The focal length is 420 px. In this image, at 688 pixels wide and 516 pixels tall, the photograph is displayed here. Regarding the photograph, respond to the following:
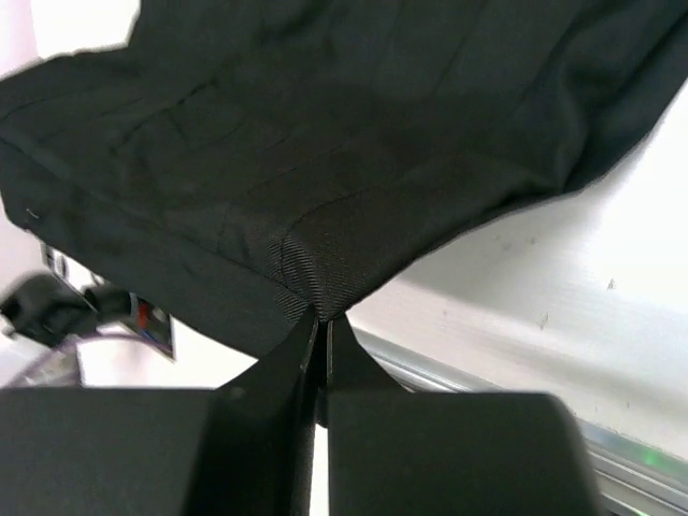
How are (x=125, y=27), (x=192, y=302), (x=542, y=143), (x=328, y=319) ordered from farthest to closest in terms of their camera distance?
1. (x=125, y=27)
2. (x=542, y=143)
3. (x=192, y=302)
4. (x=328, y=319)

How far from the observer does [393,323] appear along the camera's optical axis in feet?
1.11

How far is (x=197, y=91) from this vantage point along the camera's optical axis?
32.9cm

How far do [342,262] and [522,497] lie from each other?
0.380 feet

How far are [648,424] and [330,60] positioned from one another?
0.31 metres

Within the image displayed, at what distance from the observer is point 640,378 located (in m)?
0.24

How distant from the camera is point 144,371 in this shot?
25.58 inches

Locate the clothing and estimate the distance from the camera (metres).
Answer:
(323, 140), 0.258 metres

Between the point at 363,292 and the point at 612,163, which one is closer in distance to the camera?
the point at 363,292

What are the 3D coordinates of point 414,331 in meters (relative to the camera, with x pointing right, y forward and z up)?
(0.055, 0.329, -0.052)

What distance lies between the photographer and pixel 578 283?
0.25 meters

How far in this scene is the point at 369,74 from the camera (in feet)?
0.96

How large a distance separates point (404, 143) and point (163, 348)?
0.48 metres

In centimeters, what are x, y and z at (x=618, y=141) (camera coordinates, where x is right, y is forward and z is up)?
(14.2, 21.6, 6.4)

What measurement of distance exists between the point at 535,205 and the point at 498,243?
0.109ft

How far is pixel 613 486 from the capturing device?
0.858ft

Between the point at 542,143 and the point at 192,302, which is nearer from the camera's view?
the point at 192,302

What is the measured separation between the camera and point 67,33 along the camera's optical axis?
0.58 metres
